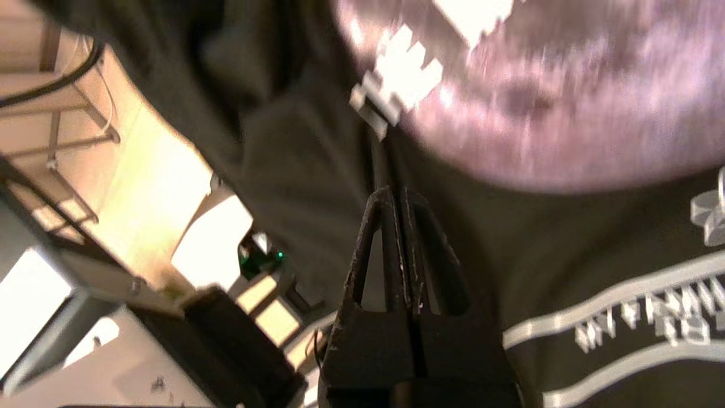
Guess how far pixel (35, 348) is from the lens. (in centimeters) Round it.
30
How far into the scene is pixel (160, 168), counting from the camera in centimeters? Round it.
122
Which one is deeper in the image, pixel (234, 309) or pixel (110, 264)?
pixel (234, 309)
Is pixel (127, 290) at less than 70 cm from the camera?
Yep.
Let me check the distance from pixel (35, 348) to pixel (160, 168). (in centimeters) Round it.
104
distance pixel (114, 148) and pixel (127, 290)
(in centimeters) Round it.
114
